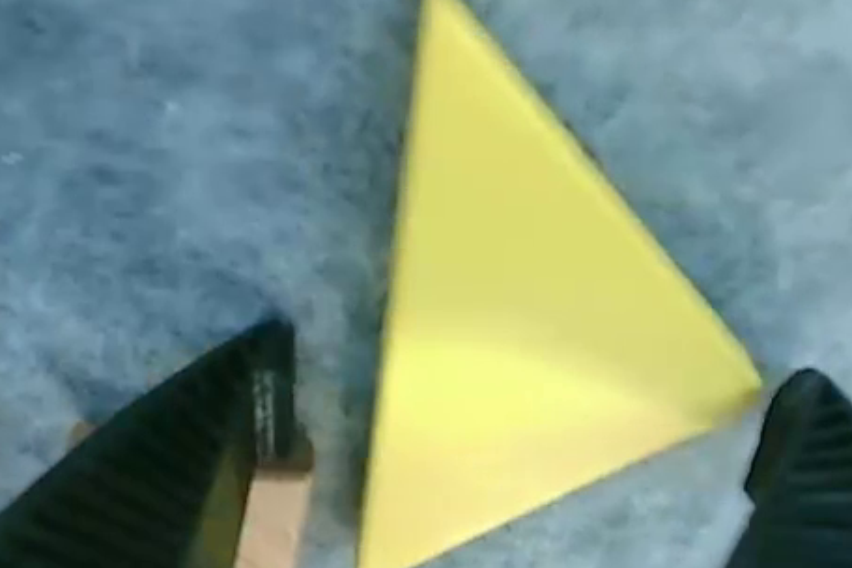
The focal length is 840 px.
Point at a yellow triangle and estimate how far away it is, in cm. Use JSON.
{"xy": [511, 301], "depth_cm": 10.0}
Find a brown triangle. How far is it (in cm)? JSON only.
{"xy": [279, 533], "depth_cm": 12.4}
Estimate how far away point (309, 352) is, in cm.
11.4
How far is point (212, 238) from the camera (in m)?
0.10
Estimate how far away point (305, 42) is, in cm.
9.1
